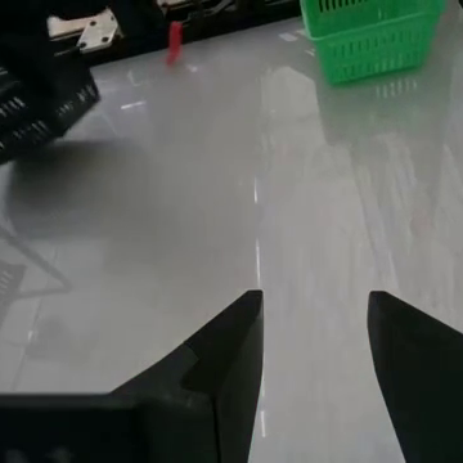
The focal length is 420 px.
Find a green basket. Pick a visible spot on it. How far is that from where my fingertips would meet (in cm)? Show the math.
Where the fingertips would meet: at (317, 308), depth: about 11.0 cm
Green basket: at (371, 34), depth: about 33.9 cm
Forward = object depth - fingertip depth = 33.9 - 11.0 = 22.9 cm
Right of the fingertips: about 6.6 cm
Down from the fingertips: about -18.4 cm
Straight-line distance = sqrt(forward^2 + right^2 + down^2) = sqrt(22.9^2 + 6.6^2 + (-18.4)^2) = 30.1 cm
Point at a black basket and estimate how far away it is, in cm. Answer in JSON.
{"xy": [19, 120], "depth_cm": 35.6}
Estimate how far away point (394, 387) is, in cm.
8.8
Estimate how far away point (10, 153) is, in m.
0.38
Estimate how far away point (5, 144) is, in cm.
37.1
